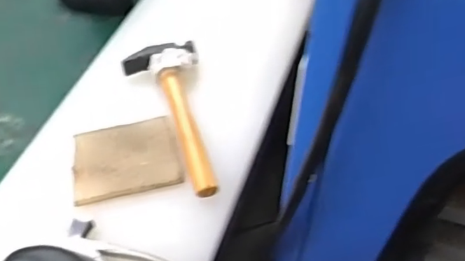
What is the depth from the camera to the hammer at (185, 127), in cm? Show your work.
Opposite edges: (173, 43), (198, 197)
Actual size across the view ≈ 18.4 cm
Apparent size = sqrt((198 - 173)^2 + (197 - 43)^2) = 156 px
Focal length ≈ 480 px
Distance from the camera = focal length * actual size / apparent size = 480 * 18.4 / 156 = 56.6 cm
